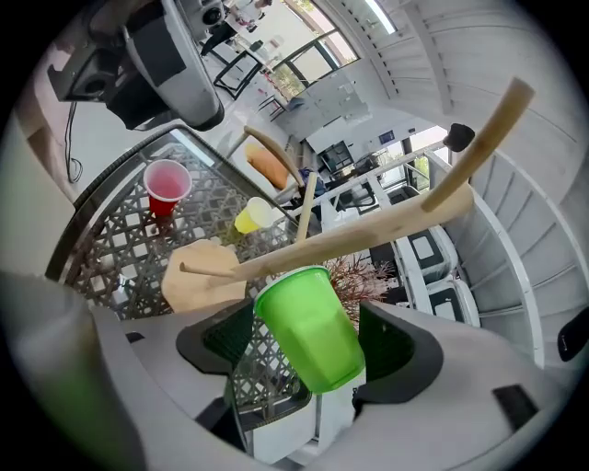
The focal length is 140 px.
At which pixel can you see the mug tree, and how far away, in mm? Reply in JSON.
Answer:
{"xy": [368, 230], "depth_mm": 79}

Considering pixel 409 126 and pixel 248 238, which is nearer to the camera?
pixel 248 238

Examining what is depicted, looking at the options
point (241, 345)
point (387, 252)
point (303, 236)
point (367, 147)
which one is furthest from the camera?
point (367, 147)

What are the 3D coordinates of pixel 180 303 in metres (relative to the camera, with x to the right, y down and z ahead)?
(-0.188, 0.108, 0.164)

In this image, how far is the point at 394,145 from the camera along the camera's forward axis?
10.581 feet

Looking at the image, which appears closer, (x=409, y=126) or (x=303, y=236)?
(x=303, y=236)

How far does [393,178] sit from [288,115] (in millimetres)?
3861

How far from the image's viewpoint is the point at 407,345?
38 millimetres

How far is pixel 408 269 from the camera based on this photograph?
1.484 feet

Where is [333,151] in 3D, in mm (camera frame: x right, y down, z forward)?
(883, -2257, 3416)

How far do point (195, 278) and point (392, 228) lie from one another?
27.6 cm

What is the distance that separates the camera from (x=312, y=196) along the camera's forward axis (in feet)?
0.402

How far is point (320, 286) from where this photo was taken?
0.321ft

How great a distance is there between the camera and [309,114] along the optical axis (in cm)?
261.4

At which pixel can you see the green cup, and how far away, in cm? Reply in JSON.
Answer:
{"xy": [313, 336], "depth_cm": 7.1}

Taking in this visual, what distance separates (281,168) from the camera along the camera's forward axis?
1299 mm

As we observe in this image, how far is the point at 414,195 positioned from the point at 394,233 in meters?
0.961

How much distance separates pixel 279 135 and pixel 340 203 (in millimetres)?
2512

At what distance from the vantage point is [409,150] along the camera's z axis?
324.5 centimetres
